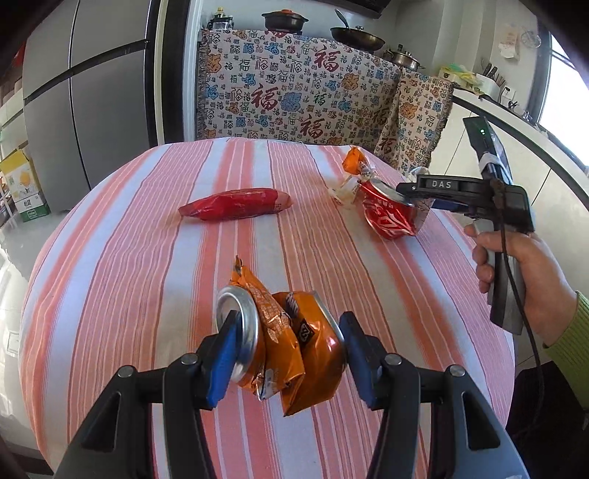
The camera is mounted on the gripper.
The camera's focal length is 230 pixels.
If a laser pointer held at the red can at pixel (387, 214) put its dot on the orange snack wrapper, in which direction across the image was it shining, right or left? Answer: Left.
Would a student be correct in claiming the camera is closer to the orange snack wrapper than to the red can at pixel (387, 214)? Answer: Yes.
A horizontal scan of the image sees the red snack packet at pixel (236, 205) before the red can at pixel (387, 214). At which edge, right or left, does the scan finish? Answer: Right.
To make 'the orange snack wrapper is ___ the camera than the red can at pixel (387, 214)' true, which would you put in the blank, closer to or farther from? Answer: Closer to.
